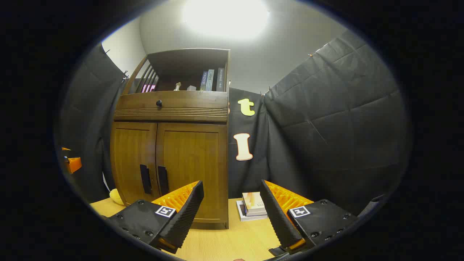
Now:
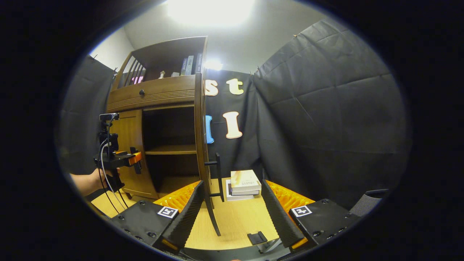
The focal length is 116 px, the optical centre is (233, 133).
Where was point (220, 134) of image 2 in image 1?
[230, 156]
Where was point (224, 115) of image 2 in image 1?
[235, 136]
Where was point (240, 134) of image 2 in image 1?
[250, 156]
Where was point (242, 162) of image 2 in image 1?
[251, 184]
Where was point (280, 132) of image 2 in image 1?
[292, 155]
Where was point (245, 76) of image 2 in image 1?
[255, 96]
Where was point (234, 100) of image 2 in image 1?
[245, 121]
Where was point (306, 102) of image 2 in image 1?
[321, 125]
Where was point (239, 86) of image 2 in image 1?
[250, 107]
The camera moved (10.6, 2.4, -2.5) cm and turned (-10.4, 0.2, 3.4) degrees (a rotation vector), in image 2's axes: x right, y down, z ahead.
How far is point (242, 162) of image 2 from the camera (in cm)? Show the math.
Same point in image 1: (251, 184)
Lens distortion: too large to triangulate
Depth by eye ≈ 130.3 cm
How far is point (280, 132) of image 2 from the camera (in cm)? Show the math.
Same point in image 1: (292, 155)
Lens distortion: too large to triangulate
Depth by eye ≈ 96.4 cm
